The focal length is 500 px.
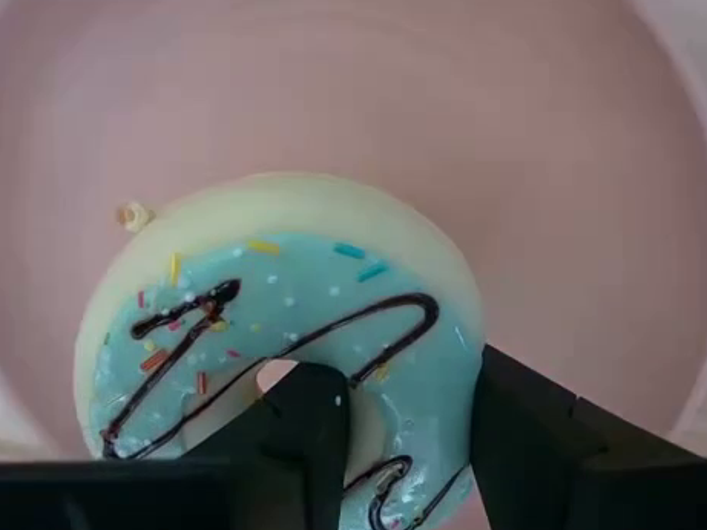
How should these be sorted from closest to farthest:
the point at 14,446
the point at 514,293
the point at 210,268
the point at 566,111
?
the point at 210,268 < the point at 566,111 < the point at 514,293 < the point at 14,446

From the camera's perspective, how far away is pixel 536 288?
5.36 inches

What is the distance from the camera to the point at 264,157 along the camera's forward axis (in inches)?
5.31

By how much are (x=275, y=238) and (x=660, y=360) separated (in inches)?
4.24

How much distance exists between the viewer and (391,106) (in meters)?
0.124

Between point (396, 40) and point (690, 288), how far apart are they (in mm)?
92

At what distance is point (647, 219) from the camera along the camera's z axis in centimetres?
11.8

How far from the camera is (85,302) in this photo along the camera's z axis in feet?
0.504

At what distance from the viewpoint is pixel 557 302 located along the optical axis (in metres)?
0.136

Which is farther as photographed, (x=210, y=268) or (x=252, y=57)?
(x=252, y=57)

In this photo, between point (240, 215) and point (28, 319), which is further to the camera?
point (28, 319)

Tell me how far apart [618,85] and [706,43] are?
0.026 metres

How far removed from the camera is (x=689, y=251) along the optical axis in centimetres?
11.7

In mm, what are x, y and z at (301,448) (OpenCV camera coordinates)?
(-6, 22, 61)

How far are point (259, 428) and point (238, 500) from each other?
30mm

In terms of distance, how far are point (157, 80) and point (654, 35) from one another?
0.115 metres

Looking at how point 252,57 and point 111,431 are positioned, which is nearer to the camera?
point 111,431

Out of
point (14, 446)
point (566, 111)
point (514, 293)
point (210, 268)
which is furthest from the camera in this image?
point (14, 446)

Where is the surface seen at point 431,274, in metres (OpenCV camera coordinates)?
(0.013, 0.002, 0.081)

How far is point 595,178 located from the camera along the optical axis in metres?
0.120

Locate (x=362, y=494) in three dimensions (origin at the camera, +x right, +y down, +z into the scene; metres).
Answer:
(0.002, 0.042, 0.091)

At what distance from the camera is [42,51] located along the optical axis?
0.394 ft

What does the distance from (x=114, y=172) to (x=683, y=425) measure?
171 mm
